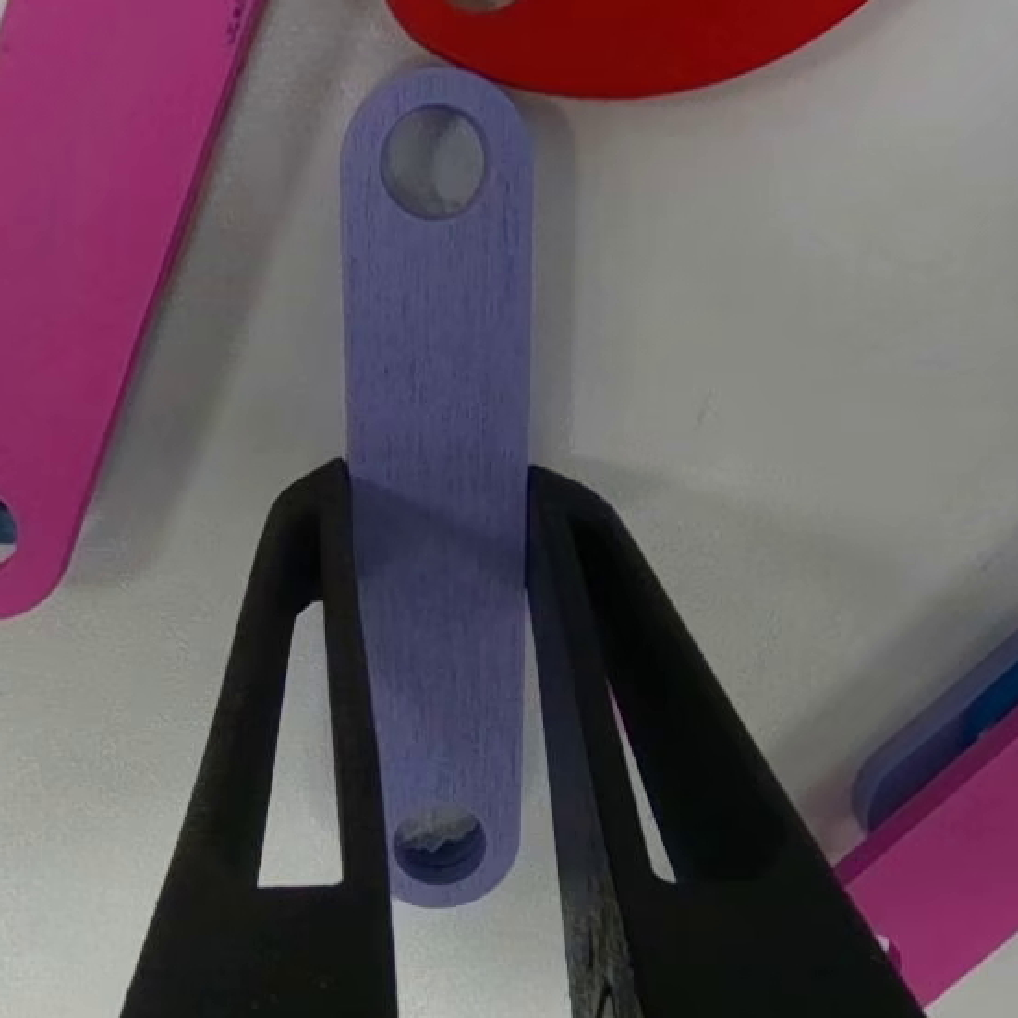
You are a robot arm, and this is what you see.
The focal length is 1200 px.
- Figure out the length of the purple bar at <435, 455>.
- 3.3 in
- What's the grasp width for the purple bar at <435, 455>?
- 0.7 in
- The purple bar at <435, 455> and the pink flat bar at <71, 233>: distance?
- 1.5 in
